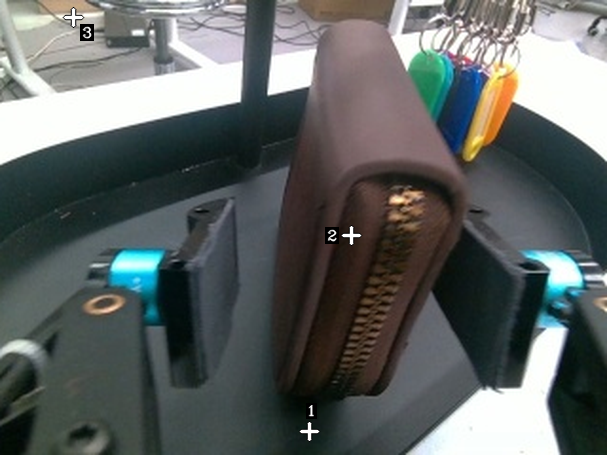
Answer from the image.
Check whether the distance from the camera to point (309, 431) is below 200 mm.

Yes

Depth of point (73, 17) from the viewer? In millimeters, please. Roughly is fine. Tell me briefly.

Roughly 1895 mm.

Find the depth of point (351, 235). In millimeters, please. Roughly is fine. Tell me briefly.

The camera is 75 mm from point (351, 235).

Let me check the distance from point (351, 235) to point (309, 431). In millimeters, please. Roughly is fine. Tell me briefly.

Approximately 76 mm.

